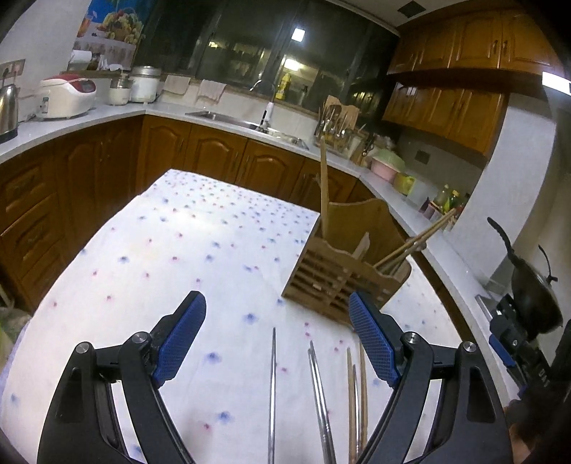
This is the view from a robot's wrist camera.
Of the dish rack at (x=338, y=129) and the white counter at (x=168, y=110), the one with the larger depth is the dish rack.
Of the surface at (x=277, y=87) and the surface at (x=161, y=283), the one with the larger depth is the surface at (x=277, y=87).
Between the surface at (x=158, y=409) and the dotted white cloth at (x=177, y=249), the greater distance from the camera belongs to the dotted white cloth at (x=177, y=249).
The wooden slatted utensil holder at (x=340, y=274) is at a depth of 11 inches.
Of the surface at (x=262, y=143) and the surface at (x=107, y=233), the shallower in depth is the surface at (x=107, y=233).
